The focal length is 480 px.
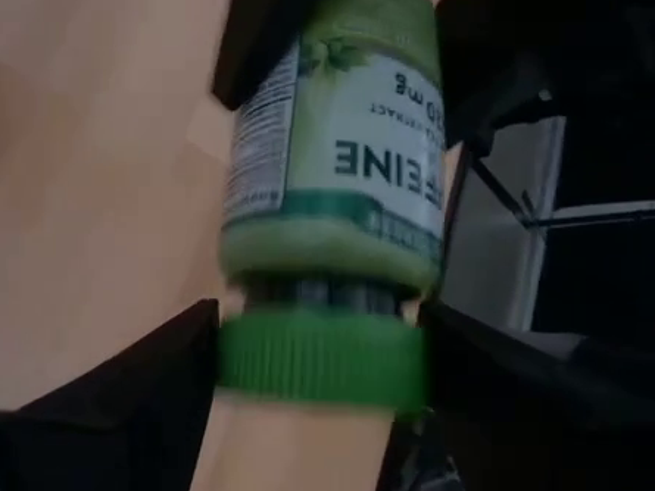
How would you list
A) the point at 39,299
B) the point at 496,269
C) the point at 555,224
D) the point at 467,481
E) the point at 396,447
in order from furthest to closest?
1. the point at 555,224
2. the point at 496,269
3. the point at 396,447
4. the point at 39,299
5. the point at 467,481

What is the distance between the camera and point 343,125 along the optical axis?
0.321 ft

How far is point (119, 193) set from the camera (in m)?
0.23

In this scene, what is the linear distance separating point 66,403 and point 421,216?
0.07 meters

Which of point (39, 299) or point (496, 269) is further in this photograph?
point (496, 269)

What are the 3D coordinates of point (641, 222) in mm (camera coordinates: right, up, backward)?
(1352, 99, -2186)

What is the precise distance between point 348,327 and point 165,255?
0.19 metres

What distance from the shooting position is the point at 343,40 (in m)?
0.10

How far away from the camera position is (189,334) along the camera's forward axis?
83 millimetres

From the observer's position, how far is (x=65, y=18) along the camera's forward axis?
219 millimetres

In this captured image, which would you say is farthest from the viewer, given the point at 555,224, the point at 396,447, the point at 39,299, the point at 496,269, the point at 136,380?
the point at 555,224

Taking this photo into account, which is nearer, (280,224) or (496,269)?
(280,224)

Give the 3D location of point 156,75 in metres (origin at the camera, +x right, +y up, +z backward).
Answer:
(-0.093, 0.093, -0.251)

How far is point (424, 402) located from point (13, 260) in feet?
0.63

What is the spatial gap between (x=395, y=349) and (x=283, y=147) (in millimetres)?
46

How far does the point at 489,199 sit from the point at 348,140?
2.25 metres

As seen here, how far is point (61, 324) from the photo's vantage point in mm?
213

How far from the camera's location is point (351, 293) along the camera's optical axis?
0.308ft

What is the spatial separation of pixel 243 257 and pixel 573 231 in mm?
2555

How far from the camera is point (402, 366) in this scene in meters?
0.09

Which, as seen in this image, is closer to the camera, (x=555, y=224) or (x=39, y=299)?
(x=39, y=299)

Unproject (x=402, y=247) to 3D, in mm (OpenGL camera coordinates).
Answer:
(15, 0, -96)

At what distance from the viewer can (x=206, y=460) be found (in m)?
0.26
